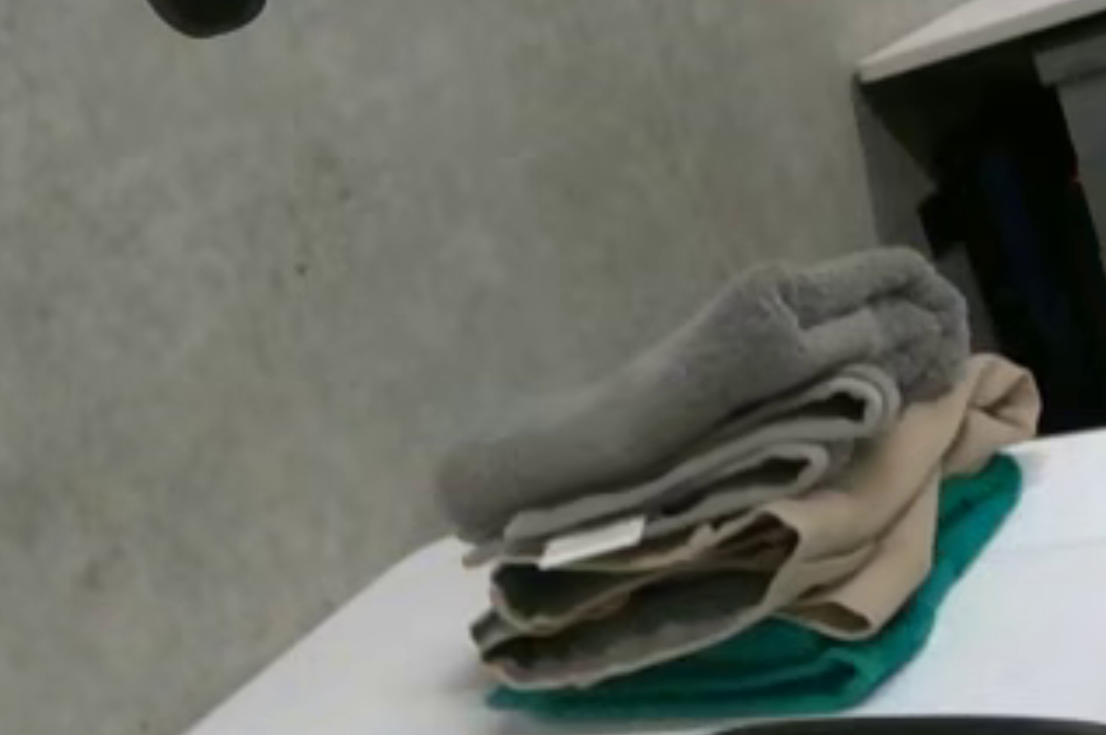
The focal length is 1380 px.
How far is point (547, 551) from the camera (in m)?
0.576
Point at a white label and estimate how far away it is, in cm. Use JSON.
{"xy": [607, 537], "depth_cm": 56.1}
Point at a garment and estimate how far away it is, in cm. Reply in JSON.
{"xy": [838, 554], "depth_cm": 53.9}
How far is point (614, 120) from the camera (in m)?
1.281
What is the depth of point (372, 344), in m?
0.969
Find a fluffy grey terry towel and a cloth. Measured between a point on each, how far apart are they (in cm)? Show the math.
Fluffy grey terry towel: pixel (785, 323), depth ≈ 53.8 cm
Cloth: pixel (778, 666), depth ≈ 55.8 cm
Offset in the image plane ≈ 13.9 cm
Depth offset = 55.8 - 53.8 = 2.0 cm
Straight-line distance = √(offset in the image plane² + depth offset²) = √(13.9² + 2.0²) = 14.0 cm
